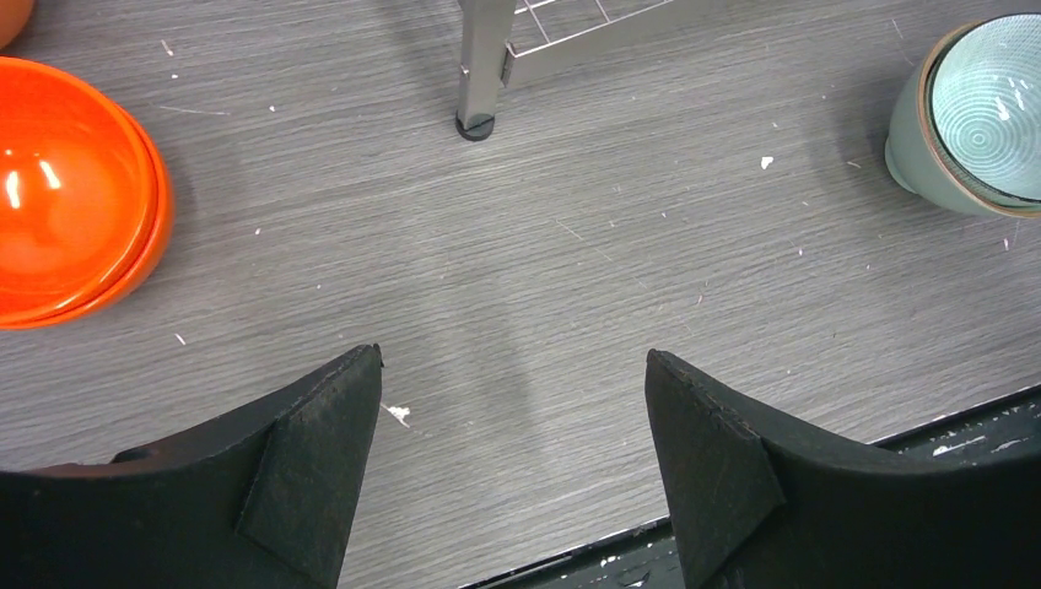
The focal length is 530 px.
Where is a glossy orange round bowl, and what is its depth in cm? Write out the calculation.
Pixel: (66, 198)
Opposite edges: (86, 84), (86, 313)
Apparent span = 313 − 84 = 229 px
Physical span ≈ 9.7 cm
Depth = focal length × physical span ÷ apparent span = 530 × 9.7 ÷ 229 = 22.4 cm
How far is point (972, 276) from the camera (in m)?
0.356
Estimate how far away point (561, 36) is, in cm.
33.3
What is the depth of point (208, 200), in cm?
29.0
